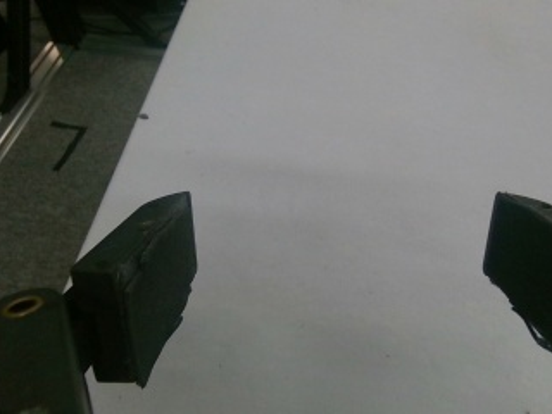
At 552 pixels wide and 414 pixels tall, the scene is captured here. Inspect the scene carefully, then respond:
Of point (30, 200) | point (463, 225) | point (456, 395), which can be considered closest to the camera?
point (456, 395)

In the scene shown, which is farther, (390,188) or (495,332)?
(390,188)

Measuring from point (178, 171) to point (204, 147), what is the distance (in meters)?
0.017

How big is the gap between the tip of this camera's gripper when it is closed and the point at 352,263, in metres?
0.035

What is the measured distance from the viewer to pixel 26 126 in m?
1.015

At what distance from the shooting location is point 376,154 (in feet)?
0.563

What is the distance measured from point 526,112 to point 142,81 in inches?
45.04

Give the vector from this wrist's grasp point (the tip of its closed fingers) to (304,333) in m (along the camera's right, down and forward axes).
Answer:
(-0.008, 0.037, 0.015)

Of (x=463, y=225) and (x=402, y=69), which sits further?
(x=402, y=69)

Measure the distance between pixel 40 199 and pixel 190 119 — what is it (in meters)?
0.869

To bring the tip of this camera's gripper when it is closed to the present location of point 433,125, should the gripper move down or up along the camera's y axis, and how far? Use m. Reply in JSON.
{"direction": "up", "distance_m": 0.048}

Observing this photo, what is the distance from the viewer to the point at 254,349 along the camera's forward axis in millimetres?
124

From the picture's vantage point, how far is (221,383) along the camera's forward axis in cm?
11.8

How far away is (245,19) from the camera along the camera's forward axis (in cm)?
22.7

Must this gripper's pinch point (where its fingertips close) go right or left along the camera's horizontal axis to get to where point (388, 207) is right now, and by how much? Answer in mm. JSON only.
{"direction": "right", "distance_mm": 30}

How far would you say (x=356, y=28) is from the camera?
229 millimetres

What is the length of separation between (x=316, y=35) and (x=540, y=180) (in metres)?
0.146

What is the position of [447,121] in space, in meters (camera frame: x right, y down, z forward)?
(0.088, -0.044, 0.186)

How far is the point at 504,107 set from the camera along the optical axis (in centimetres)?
19.6

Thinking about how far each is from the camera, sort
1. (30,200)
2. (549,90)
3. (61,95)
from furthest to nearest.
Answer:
(61,95)
(30,200)
(549,90)

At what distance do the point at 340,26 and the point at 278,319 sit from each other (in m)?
0.185

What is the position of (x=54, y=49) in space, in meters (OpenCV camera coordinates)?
(-0.687, -0.492, 1.200)

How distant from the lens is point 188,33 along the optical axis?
0.710 ft

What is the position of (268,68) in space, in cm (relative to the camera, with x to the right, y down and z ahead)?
(-0.4, -7.5, 20.3)

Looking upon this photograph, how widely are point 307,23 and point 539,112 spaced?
0.144 metres

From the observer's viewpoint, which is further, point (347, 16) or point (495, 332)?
point (347, 16)

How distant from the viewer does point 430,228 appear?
5.91 inches
